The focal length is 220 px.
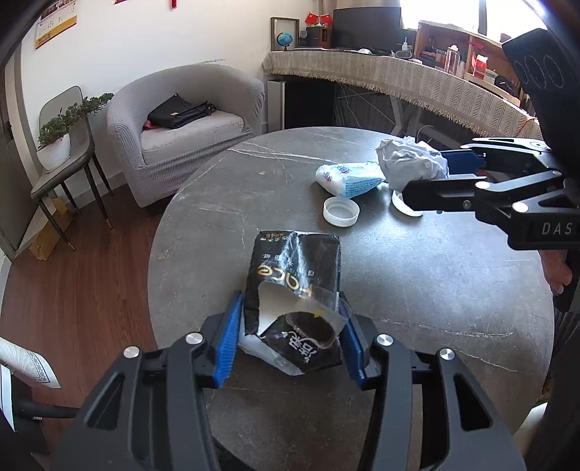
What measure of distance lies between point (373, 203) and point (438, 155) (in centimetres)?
9.7

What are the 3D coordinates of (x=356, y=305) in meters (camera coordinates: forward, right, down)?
(0.134, 0.044, 0.042)

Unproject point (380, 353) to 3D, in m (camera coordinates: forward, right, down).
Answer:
(0.070, 0.034, 0.042)

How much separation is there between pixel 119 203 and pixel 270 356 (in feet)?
4.702

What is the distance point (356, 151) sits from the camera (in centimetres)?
29.1

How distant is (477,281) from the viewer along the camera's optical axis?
0.142 meters

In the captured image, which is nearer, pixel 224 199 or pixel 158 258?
pixel 158 258

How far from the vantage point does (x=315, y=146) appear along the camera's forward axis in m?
0.294

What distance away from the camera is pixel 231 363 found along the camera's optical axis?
0.081 meters

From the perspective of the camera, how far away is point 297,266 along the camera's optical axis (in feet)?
0.373

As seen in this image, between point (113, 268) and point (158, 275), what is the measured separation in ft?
2.971

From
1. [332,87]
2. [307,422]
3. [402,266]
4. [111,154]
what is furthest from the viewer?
[332,87]

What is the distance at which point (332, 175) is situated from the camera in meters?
0.198

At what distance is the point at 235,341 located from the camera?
91 millimetres

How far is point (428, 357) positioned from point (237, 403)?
9.5 centimetres

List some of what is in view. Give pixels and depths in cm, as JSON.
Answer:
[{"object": "round grey marble table", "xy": [417, 308], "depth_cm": 13.0}, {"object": "white bottle cap", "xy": [341, 211], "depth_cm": 19.4}, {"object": "fringed desk", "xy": [399, 76], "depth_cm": 65.3}, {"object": "torn black tissue pack", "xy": [295, 279], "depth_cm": 10.8}]

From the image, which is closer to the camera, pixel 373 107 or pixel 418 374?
pixel 418 374

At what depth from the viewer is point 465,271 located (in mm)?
149
